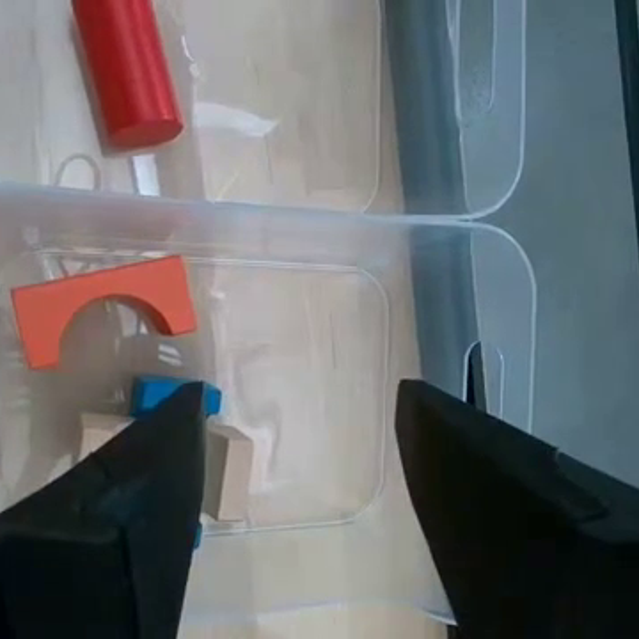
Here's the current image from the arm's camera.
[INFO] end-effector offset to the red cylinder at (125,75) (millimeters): left 54 / up 66 / forward 133
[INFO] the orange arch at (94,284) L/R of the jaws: left
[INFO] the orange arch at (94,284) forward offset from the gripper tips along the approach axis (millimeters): 100
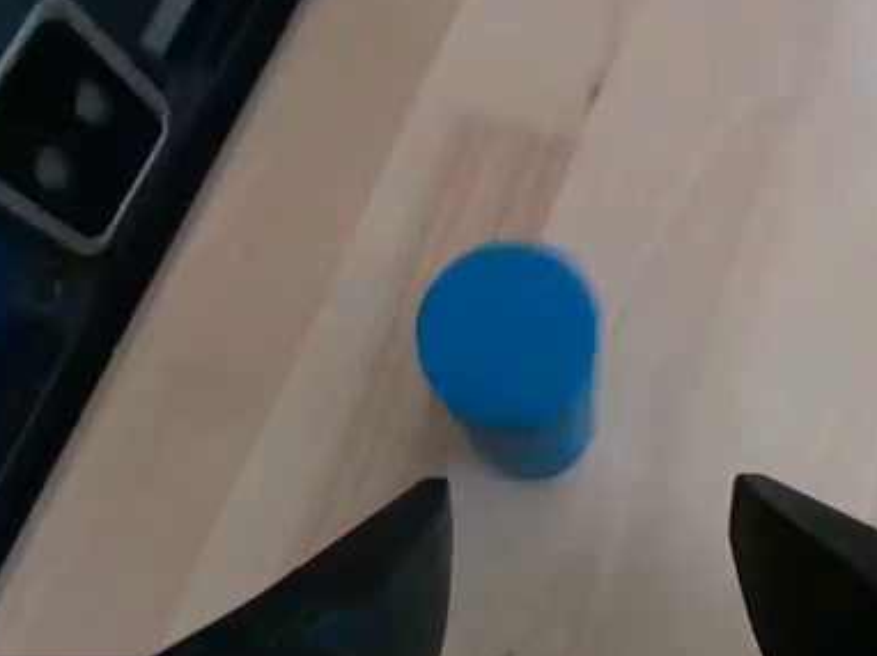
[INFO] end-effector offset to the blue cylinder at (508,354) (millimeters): left 13 / up 20 / forward 20
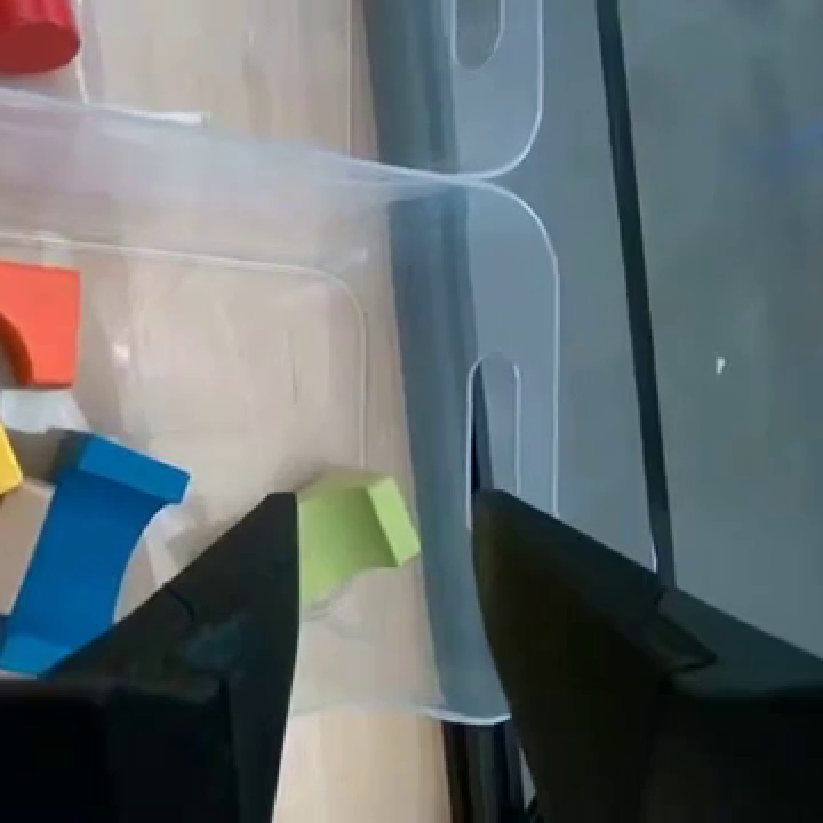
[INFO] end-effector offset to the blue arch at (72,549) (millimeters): left 72 / down 45 / forward 72
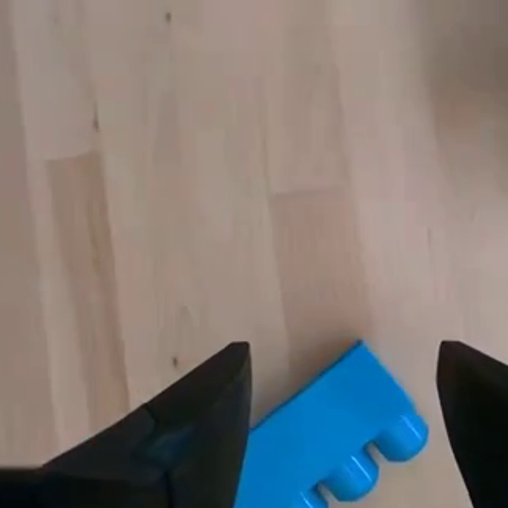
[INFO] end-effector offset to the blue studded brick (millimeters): left 3 / down 106 / forward 109
